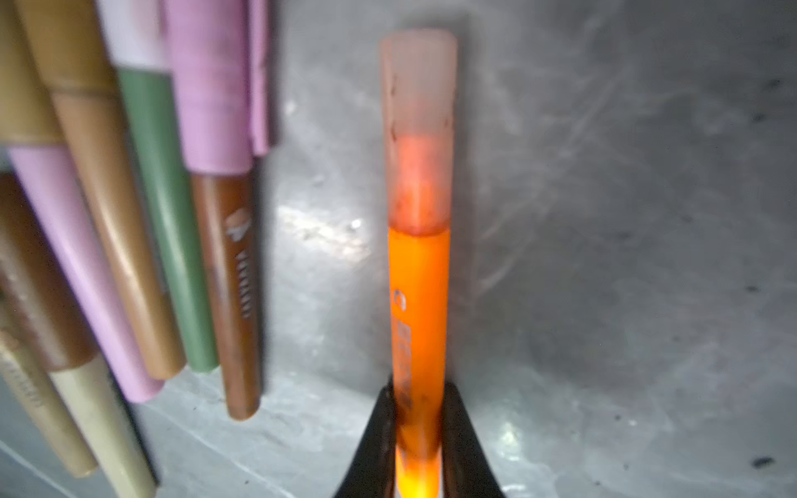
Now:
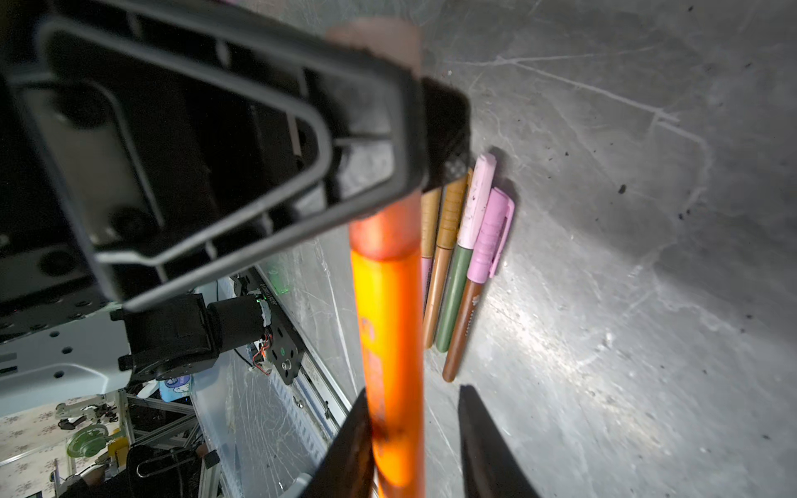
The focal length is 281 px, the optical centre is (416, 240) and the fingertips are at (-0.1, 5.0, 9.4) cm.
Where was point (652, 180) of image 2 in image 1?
out of view
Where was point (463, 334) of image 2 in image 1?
[240, 318]
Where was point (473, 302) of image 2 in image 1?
[233, 232]
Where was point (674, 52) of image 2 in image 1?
out of view
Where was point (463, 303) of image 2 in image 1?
[207, 243]
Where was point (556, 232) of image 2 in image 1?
out of view
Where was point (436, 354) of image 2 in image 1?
[197, 375]
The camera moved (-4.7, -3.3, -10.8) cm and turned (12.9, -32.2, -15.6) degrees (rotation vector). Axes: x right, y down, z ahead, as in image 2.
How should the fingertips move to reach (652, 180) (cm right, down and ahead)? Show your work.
In image 1: out of view, so can't triangulate
Depth by eye ≈ 13.3 cm
Right of the camera = (x - centre x) × depth / focal length = (652 - 416) × 13.3 / 281 = 11.2 cm
Down from the camera = (y - centre y) × depth / focal length = (180 - 240) × 13.3 / 281 = -2.8 cm
From the fingertips = (right, down, depth) - fingertips = (11.2, -2.8, 13.3) - (-0.1, 5.0, 9.4) = (11.3, -7.8, 3.9) cm
If I closed now, would that point be between the fingertips? no
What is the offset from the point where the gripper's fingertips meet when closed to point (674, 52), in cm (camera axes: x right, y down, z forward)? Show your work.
In image 1: out of view, so can't triangulate
Depth by eye ≈ 12.5 cm
Right of the camera ≈ 11.5 cm
Down from the camera ≈ -7.9 cm
From the fingertips = (right, down, depth) - fingertips = (11.5, -7.9, 12.5) - (-0.1, 5.0, 9.4) = (11.6, -12.9, 3.1) cm
If I closed now, would that point be between the fingertips? no
